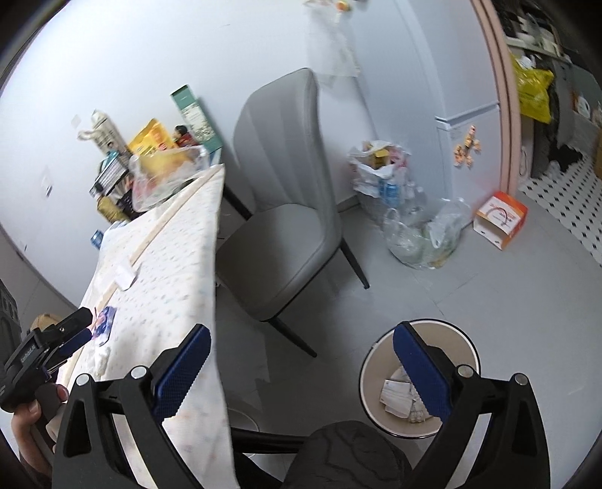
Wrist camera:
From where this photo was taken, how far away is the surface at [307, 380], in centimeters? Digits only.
84.0
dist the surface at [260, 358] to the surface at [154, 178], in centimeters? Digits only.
86.8
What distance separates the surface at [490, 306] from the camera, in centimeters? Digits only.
66.9
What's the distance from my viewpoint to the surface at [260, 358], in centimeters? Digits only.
99.8
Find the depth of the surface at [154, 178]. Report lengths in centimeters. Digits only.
48.9
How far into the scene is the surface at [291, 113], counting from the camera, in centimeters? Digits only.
58.1
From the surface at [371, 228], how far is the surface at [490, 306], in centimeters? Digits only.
75.2
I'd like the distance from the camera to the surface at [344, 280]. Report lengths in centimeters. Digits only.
108.7
